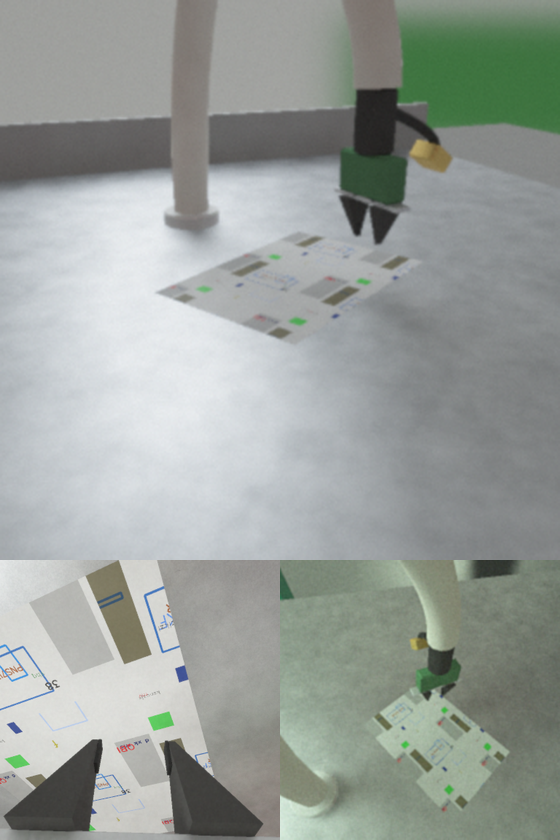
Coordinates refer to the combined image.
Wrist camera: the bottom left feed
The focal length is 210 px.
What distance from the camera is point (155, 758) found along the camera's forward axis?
19.5cm

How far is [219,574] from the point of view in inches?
4.46

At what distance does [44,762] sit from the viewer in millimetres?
196

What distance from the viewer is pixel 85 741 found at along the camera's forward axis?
0.592 ft

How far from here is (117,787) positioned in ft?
0.721

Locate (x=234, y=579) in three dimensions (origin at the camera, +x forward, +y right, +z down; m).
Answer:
(0.115, 0.050, -0.064)

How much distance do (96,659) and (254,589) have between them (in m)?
0.099

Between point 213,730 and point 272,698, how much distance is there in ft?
0.160

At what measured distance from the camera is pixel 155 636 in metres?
0.131

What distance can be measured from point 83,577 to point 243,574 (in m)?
0.084

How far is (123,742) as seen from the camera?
18.3 cm

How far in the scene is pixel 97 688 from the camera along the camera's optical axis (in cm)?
15.1

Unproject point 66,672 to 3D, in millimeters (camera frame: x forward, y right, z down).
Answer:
(143, -51, -19)

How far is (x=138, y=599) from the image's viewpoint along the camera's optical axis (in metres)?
0.118

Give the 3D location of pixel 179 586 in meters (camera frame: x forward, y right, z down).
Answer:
(0.116, 0.021, -0.062)

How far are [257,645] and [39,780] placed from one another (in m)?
0.224
